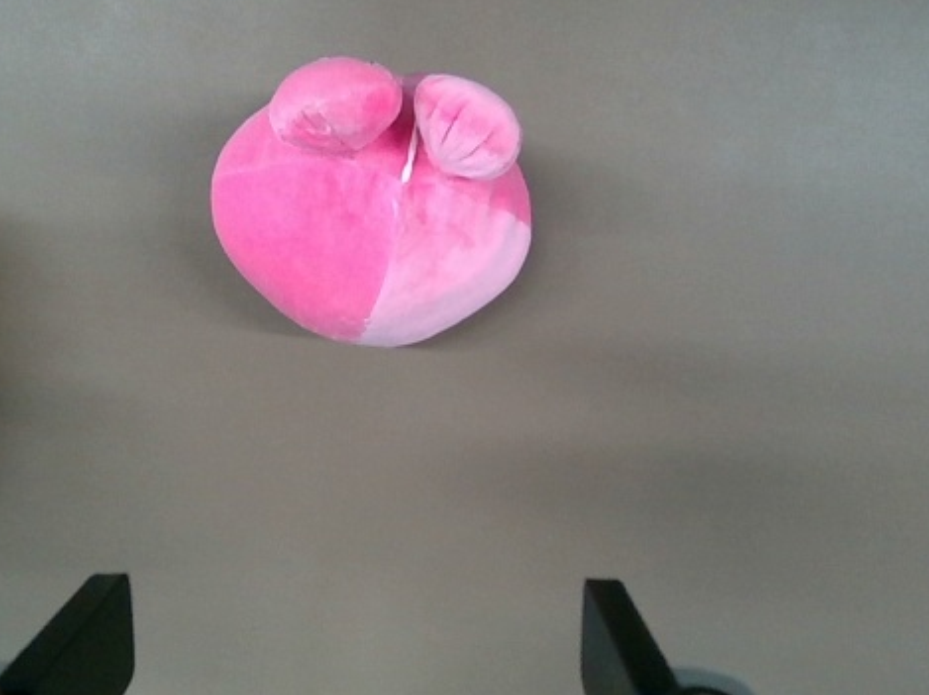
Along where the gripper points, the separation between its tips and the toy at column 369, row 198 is 221 mm.
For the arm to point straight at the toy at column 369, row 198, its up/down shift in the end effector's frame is 93 mm up.
